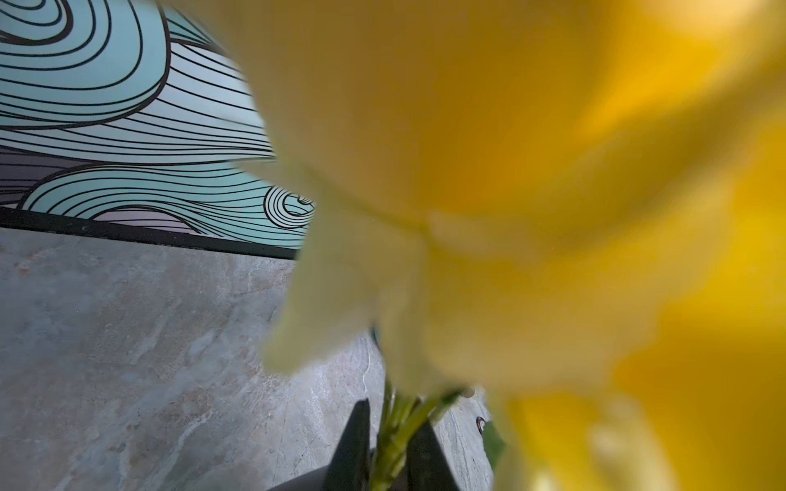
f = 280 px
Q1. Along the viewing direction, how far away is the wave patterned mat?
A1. approximately 0.269m

